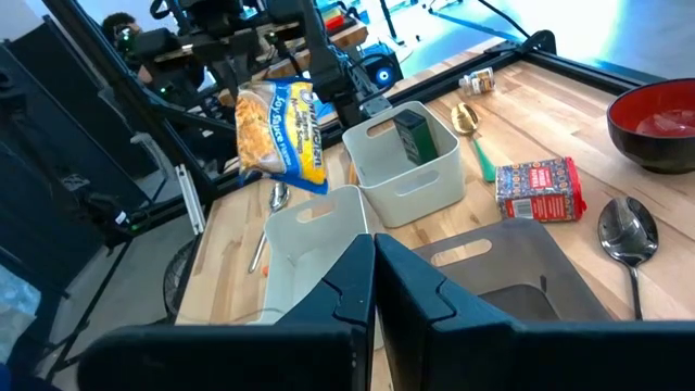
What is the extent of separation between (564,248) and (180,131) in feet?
2.435

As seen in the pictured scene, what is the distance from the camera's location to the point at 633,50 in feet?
7.288

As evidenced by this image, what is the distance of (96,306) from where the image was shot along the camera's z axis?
7.744 feet

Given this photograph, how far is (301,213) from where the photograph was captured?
49.8cm

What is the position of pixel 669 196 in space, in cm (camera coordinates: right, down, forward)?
(32.9, 0.2, 35.6)

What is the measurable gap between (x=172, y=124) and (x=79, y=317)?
235.0cm

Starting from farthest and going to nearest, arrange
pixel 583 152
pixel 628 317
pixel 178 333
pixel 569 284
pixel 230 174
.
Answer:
pixel 230 174 > pixel 583 152 > pixel 628 317 > pixel 569 284 > pixel 178 333

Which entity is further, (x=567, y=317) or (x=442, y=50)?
(x=442, y=50)

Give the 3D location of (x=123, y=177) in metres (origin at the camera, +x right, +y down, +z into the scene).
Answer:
(-2.121, -0.158, 3.360)

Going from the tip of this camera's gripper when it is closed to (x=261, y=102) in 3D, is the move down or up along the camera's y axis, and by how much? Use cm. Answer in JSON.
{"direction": "up", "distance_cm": 11.9}

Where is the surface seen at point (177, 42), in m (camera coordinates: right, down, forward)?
(-0.185, -0.166, 0.387)

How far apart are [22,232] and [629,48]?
168.94 inches

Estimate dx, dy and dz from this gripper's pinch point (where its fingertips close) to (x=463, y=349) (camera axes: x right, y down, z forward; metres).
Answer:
(0.005, 0.002, -0.062)

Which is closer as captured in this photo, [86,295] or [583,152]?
[583,152]

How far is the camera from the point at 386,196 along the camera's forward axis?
0.445m

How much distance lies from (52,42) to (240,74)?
3.696m

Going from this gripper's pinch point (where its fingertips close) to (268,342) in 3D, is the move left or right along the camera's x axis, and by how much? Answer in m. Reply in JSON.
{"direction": "left", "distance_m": 0.018}

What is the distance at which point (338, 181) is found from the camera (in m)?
0.643

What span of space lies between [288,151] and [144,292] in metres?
2.338

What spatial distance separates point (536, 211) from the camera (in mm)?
381

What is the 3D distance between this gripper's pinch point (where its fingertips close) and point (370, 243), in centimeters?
1.4

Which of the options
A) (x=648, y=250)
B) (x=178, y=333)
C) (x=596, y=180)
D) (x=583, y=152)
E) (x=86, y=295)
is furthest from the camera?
(x=86, y=295)

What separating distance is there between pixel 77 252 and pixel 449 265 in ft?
11.185

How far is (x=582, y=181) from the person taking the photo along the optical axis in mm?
415

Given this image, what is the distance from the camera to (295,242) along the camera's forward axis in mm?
501

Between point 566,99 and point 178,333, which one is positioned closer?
point 178,333

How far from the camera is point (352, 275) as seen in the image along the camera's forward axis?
0.077 meters
